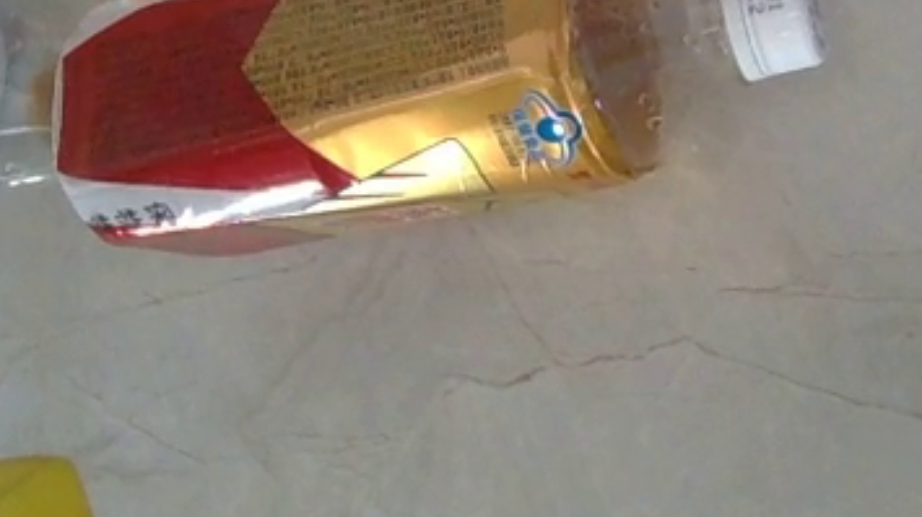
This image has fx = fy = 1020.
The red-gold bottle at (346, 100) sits 14.0 cm from the gripper's fingertips.
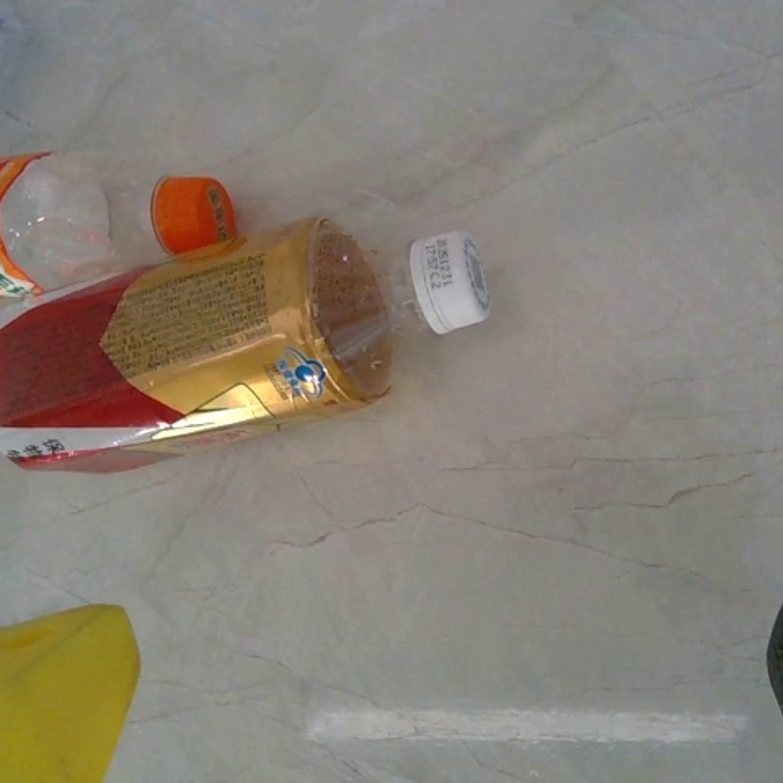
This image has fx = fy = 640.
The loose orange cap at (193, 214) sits 20.3 cm from the gripper's fingertips.
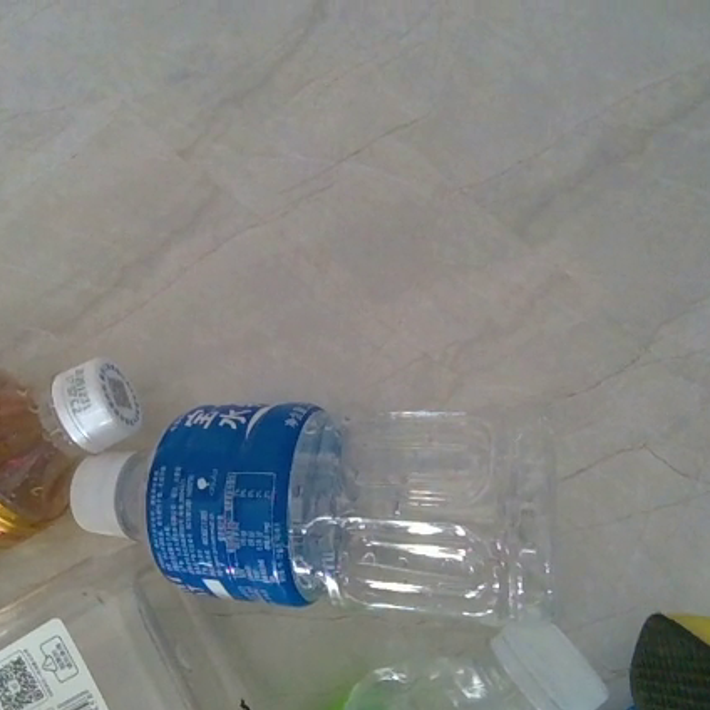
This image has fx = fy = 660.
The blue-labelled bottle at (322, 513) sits 9.2 cm from the gripper's fingertips.
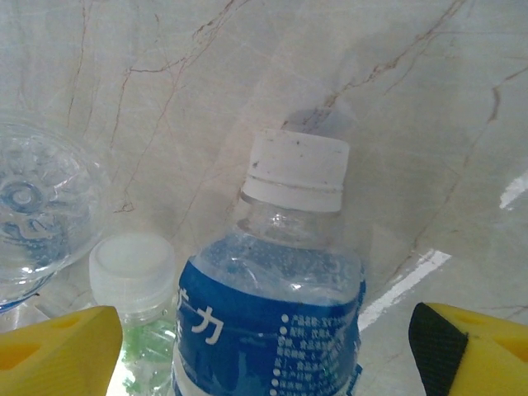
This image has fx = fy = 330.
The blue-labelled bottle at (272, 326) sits 1.4 cm from the gripper's fingertips.
